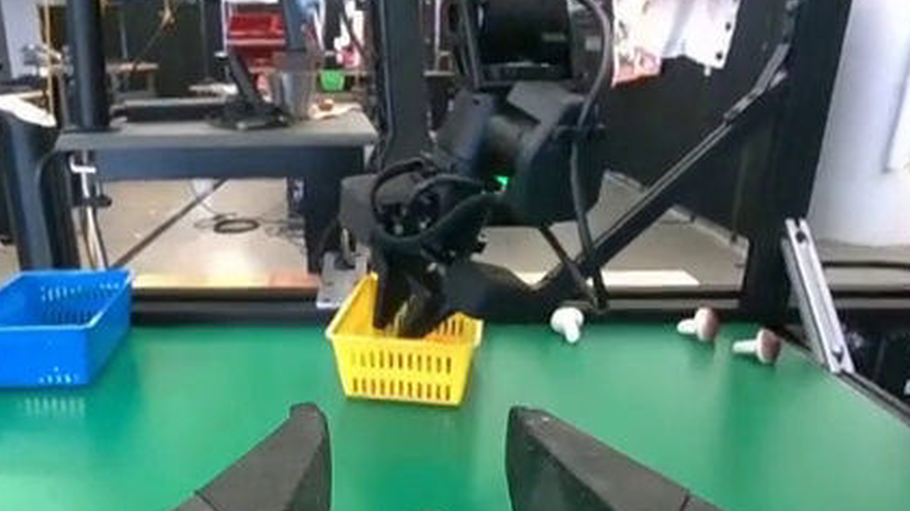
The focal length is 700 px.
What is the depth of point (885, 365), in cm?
69.3
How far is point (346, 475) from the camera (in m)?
0.449
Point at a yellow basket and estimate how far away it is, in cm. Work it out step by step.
Pixel: (391, 369)
Edge pixels: (330, 323), (466, 380)
Apparent span = √((466 - 330)² + (380 - 323)²) = 147 px
True span ≈ 11.4 cm
Depth = focal length × true span / apparent span = 700 × 11.4 / 147 = 54.3 cm
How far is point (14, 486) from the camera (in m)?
0.438
